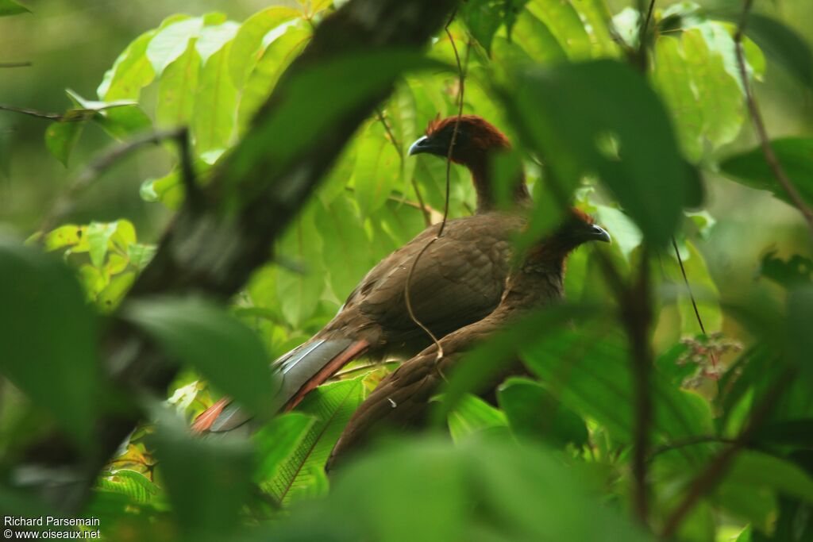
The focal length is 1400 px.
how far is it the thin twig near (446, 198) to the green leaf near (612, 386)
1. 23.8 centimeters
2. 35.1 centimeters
1
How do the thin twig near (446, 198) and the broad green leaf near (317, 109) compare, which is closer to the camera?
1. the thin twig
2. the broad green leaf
2
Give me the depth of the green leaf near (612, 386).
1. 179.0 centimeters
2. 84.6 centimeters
2
